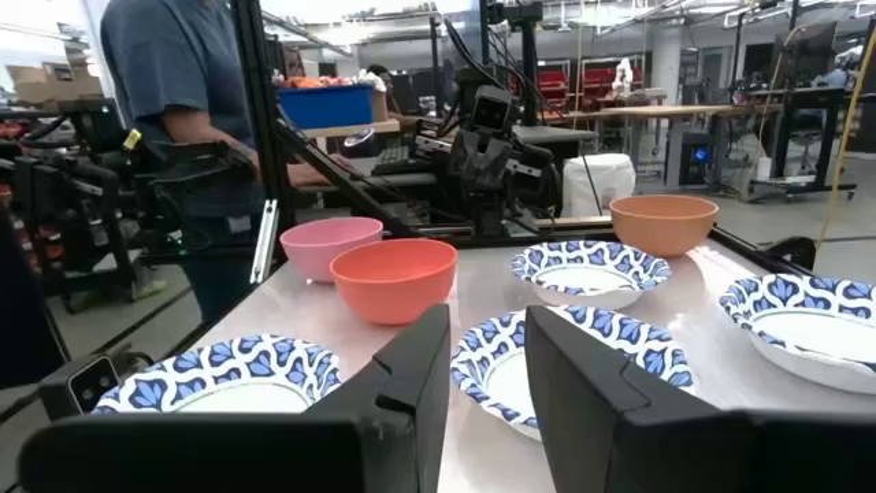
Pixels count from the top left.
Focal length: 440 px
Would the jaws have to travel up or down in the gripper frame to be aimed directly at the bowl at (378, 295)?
down
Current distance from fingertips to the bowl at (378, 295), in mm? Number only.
389
